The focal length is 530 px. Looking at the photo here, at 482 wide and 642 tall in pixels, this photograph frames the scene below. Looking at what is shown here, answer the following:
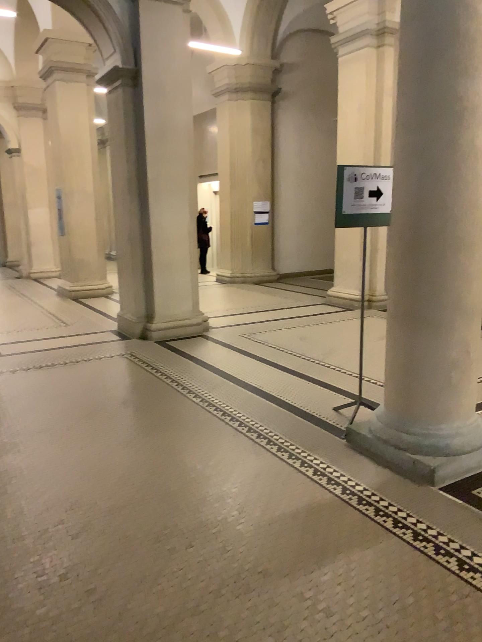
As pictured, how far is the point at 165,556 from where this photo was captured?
2.39 m

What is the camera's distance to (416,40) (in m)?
2.91

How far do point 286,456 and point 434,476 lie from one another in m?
0.88

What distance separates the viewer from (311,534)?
255cm

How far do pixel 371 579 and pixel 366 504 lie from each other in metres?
0.59

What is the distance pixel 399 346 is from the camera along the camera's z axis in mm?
3236

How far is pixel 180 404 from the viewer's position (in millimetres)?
4340

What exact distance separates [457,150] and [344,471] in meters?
1.90

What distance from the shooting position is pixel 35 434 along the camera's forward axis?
3.76 metres

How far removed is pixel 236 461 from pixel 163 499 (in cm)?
59

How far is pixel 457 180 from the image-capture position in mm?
2842

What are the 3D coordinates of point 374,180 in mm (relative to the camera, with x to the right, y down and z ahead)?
(895, -891, 3561)

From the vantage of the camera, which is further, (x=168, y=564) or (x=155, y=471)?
(x=155, y=471)

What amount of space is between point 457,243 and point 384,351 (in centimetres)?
79

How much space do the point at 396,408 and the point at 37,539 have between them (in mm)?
2131

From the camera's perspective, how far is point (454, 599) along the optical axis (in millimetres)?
2113

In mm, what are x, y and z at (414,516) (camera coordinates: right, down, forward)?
(873, 1016, 2672)

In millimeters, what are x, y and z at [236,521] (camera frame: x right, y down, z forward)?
(-20, 1038, 2664)

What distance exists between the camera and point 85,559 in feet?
7.80
